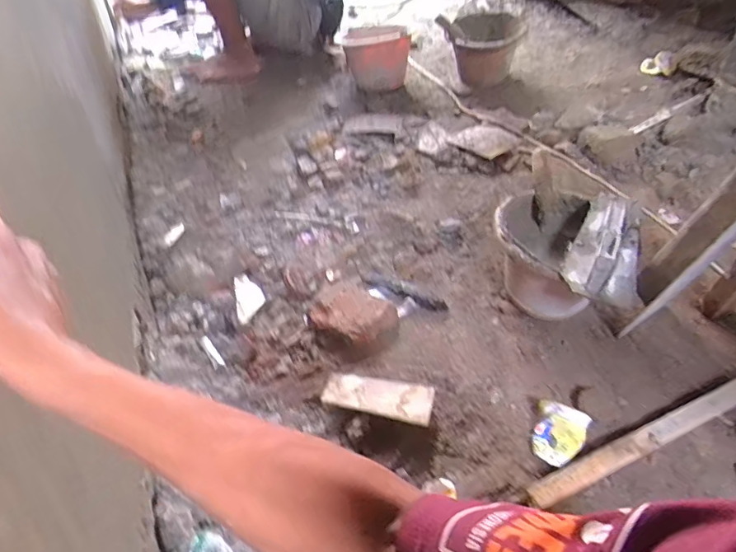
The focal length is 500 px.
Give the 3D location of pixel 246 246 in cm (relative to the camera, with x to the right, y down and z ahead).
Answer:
(-29.1, -7.0, 119.5)

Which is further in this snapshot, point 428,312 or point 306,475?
point 428,312

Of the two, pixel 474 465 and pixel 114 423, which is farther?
pixel 474 465

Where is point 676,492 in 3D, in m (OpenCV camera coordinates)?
(0.490, 0.344, 0.796)

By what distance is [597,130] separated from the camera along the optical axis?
1507 millimetres

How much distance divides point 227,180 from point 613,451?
1.106m

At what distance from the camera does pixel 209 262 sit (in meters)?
1.164

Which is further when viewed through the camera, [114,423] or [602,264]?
[602,264]

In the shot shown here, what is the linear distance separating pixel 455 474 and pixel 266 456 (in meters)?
0.557

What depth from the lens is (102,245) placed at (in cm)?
83.8

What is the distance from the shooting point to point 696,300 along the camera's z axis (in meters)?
1.009

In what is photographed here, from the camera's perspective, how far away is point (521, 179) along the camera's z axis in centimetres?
131.4

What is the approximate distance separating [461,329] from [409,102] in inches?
39.25

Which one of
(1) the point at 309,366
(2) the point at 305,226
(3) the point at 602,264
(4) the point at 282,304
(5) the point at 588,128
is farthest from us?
(5) the point at 588,128

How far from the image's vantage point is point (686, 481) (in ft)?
2.606

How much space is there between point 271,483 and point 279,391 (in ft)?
2.019

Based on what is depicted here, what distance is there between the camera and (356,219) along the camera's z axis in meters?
1.237

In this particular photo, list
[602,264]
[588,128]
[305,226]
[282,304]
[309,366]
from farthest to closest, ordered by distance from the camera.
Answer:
[588,128], [305,226], [282,304], [309,366], [602,264]

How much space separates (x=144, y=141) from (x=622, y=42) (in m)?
1.911

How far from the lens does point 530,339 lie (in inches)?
37.84

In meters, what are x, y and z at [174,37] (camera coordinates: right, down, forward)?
(-0.864, -1.064, 2.235)

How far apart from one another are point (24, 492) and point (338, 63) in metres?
1.836

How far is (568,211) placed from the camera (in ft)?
3.388
